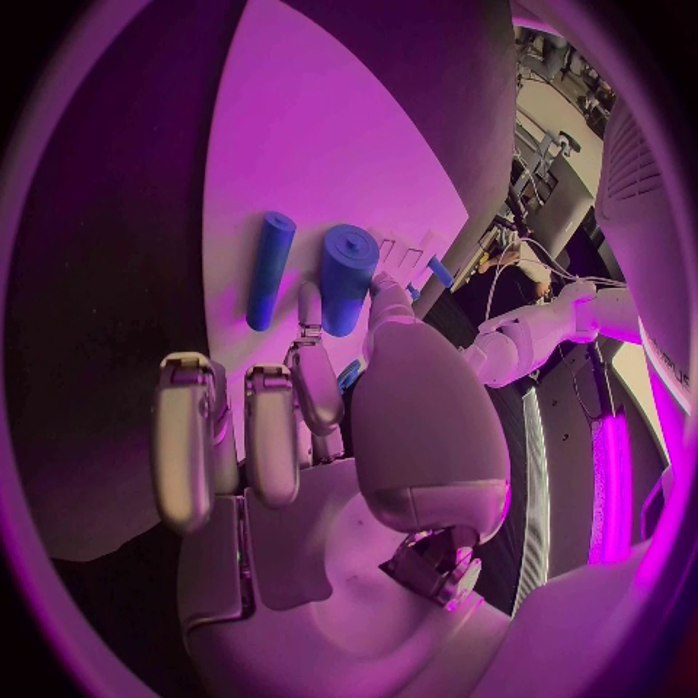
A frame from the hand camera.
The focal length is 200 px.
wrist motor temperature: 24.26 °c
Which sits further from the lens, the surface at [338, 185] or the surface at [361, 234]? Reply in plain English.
Ranking the surface at [361, 234] and the surface at [338, 185] by depth, the farther comes out as the surface at [361, 234].
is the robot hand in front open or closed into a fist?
open, fingers extended
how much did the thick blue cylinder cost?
can't tell from the photo
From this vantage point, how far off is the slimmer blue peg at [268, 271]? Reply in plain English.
Seen from the camera, the slimmer blue peg at [268, 271] lies at a depth of 3.1 inches.
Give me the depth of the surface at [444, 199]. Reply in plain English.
The surface at [444, 199] lies at roughly 6.9 inches from the camera.
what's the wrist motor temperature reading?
the wrist motor reads 24.26 °c.
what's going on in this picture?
a robot hand reaches toward some blue cylinders on a pale surface under purple light, with another robot arm and some cluttered gear off to the right.
